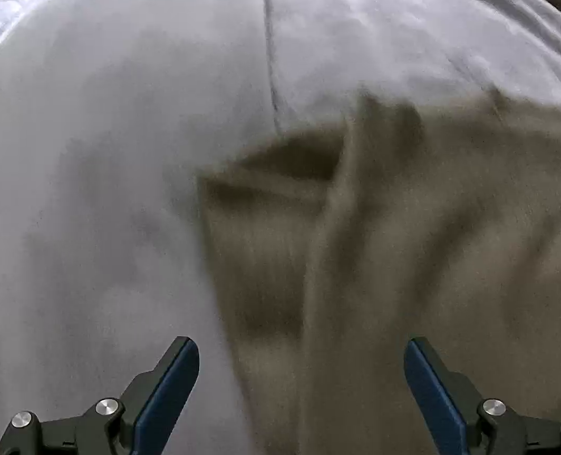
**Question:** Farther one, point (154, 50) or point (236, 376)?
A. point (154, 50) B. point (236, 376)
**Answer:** A

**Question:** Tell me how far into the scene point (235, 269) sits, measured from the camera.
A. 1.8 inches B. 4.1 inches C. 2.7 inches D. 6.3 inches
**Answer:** D

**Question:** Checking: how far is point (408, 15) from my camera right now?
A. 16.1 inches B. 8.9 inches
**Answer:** B

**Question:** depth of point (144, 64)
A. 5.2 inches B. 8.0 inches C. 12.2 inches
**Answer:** B

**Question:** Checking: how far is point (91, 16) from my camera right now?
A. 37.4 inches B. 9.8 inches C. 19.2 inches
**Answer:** B

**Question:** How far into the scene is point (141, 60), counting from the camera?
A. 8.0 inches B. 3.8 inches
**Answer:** A

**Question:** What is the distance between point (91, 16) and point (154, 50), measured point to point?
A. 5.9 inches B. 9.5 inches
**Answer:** A

